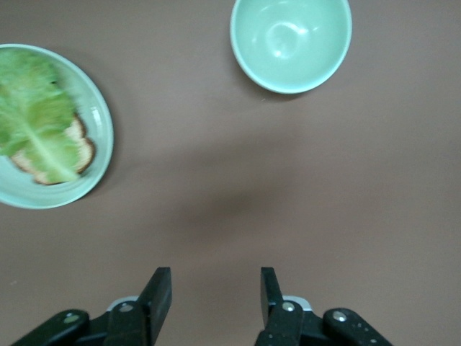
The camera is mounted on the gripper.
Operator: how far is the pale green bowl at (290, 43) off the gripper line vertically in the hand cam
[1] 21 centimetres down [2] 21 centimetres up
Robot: 2
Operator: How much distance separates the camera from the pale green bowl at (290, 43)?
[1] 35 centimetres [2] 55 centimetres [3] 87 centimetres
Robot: 1
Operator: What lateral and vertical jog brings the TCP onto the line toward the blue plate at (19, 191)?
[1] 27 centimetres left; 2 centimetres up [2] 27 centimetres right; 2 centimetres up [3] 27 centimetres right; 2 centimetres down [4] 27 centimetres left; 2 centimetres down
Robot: 1
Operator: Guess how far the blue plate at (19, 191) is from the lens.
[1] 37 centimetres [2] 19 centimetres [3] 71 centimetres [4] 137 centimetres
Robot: 1
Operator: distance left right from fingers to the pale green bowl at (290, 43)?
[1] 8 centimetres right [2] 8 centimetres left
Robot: 1
